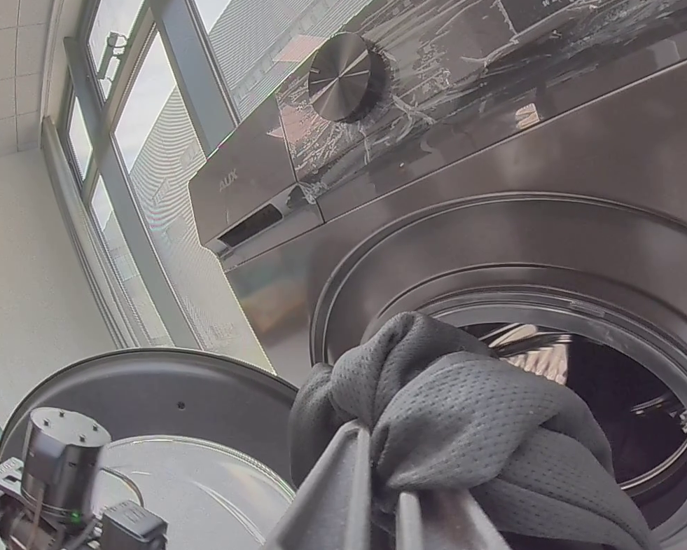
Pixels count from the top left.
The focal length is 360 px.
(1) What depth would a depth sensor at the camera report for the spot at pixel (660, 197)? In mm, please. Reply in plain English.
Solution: Roughly 139 mm from the viewpoint.
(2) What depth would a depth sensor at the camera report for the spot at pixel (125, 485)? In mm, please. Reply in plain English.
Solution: Roughly 301 mm from the viewpoint.
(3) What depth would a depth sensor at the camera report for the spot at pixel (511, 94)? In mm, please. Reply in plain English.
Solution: Roughly 163 mm from the viewpoint.
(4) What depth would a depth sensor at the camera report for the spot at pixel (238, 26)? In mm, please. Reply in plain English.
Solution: Roughly 1187 mm from the viewpoint.
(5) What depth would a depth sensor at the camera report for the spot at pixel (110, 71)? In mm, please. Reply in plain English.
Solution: Roughly 1862 mm from the viewpoint.
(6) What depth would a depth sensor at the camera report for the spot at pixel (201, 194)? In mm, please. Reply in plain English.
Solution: Roughly 407 mm from the viewpoint.
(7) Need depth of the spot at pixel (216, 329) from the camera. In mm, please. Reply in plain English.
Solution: Roughly 2174 mm from the viewpoint.
